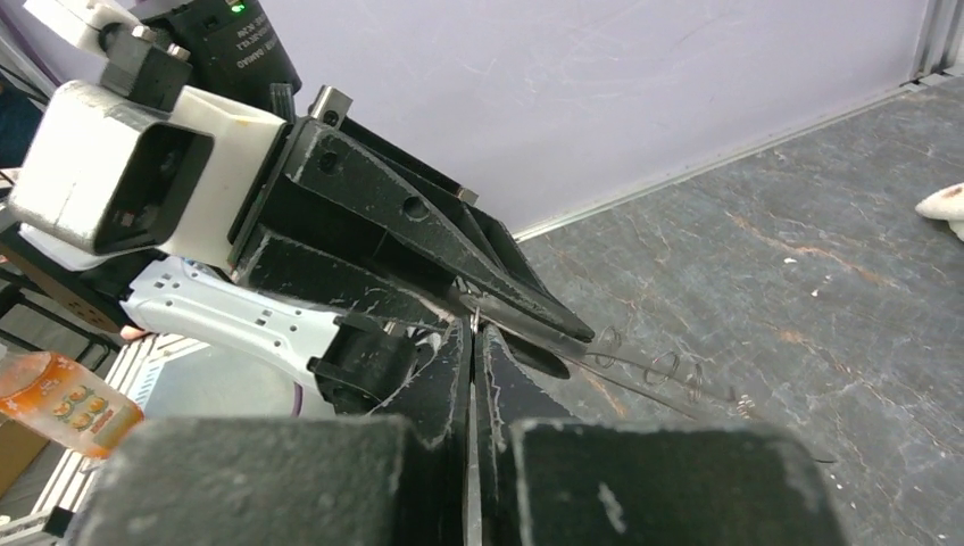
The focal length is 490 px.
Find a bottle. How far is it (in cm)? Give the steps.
Location: (58, 398)
Edge pixels: (42, 435), (80, 366)
Apparent span = √((80 − 42)² + (435 − 366)²) = 79 px
True span ≈ 8.9 cm
Distance from the camera = focal length × true span ÷ apparent span = 490 × 8.9 ÷ 79 = 55.2 cm
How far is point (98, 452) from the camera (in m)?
0.624
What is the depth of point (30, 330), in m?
2.321
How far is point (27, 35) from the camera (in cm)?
51.2
